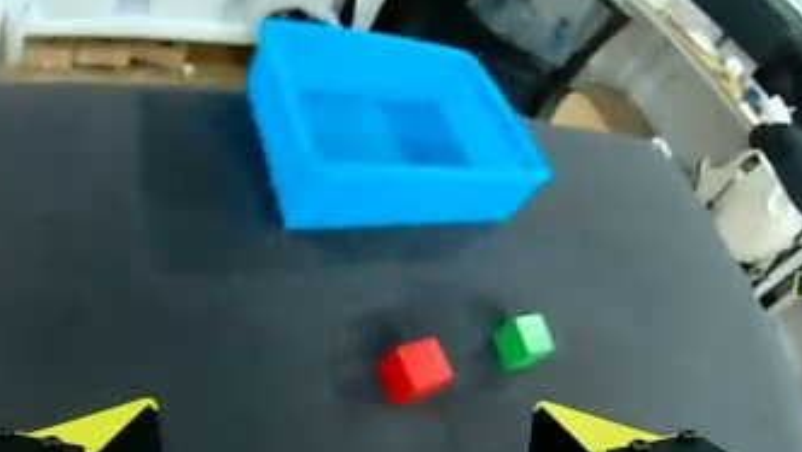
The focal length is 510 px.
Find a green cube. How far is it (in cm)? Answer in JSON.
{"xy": [525, 342], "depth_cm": 34.5}
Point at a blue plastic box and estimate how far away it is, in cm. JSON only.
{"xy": [385, 131], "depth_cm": 47.2}
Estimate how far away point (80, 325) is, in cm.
25.7
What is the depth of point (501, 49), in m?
1.22
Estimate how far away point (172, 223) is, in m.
0.32
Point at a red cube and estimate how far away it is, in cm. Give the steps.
Pixel: (411, 368)
Edges: (385, 383), (446, 356)
Size in pixels = √((446 − 385)² + (383 − 356)²) = 67 px
Physical size ≈ 4.2 cm
Distance = focal length × physical size / size in pixels = 510 × 4.2 / 67 = 32.0 cm
